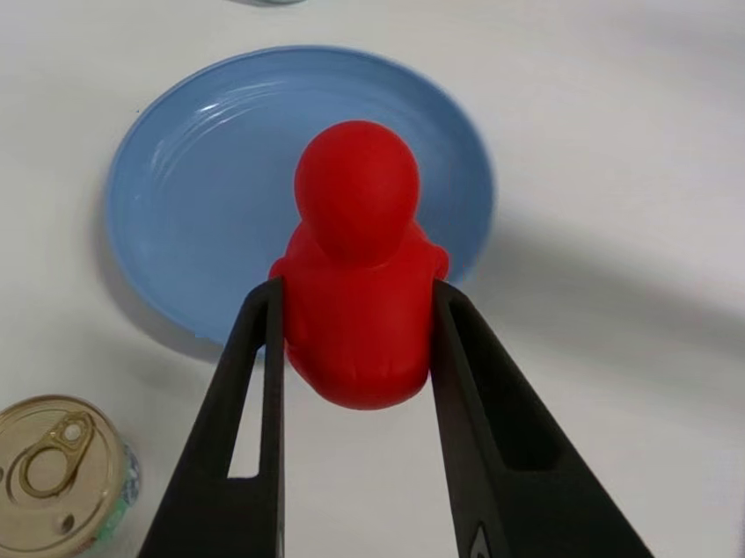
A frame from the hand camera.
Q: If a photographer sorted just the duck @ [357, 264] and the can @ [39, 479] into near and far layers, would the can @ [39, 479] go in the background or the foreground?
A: The background
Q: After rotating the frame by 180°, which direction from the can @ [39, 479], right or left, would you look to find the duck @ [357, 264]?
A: Left
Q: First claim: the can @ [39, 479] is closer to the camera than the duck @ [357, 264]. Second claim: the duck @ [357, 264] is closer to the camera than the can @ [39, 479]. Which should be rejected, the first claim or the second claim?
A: The first claim
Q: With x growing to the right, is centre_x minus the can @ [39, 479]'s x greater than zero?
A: Yes
